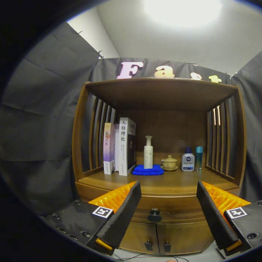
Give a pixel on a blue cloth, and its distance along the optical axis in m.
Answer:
(147, 170), 0.477 m

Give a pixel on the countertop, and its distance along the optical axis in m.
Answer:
(172, 184), 0.350 m

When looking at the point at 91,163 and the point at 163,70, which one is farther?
the point at 163,70

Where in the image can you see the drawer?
(169, 211)

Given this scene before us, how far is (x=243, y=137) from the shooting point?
21.5 centimetres

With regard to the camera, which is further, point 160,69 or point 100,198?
point 160,69

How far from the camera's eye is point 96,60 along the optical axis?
4.124 ft

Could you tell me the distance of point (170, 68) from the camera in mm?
1308

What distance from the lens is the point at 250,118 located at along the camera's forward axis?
0.687 m

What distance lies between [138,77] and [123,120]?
1.030m

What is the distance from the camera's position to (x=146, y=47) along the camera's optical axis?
2.166 metres

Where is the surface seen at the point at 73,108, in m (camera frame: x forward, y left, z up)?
(0.970, 0.542, 0.227)

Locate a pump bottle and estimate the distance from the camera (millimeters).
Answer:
(148, 153), 540 millimeters

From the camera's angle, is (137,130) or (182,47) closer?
(137,130)

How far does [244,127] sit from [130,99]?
465mm

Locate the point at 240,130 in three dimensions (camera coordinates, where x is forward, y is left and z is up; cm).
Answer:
(23.3, -30.4, 0.7)

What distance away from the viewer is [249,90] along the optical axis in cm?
71.3

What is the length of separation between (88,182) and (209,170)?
532 mm

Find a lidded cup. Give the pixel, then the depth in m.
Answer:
(169, 163), 0.513 m

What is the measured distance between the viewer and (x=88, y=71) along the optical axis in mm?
1173

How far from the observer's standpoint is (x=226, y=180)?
11.30 inches

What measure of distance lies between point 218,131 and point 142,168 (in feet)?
1.271
